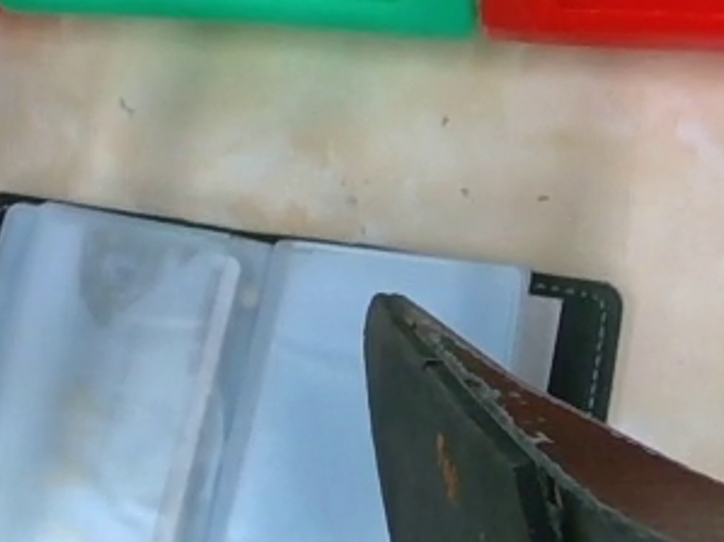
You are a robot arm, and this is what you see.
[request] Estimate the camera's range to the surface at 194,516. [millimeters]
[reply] About 233 mm
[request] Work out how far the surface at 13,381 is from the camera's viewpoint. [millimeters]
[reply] About 250 mm
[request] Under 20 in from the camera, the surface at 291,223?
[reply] Yes
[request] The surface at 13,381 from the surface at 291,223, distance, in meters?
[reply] About 0.078 m
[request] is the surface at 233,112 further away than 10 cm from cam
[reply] Yes
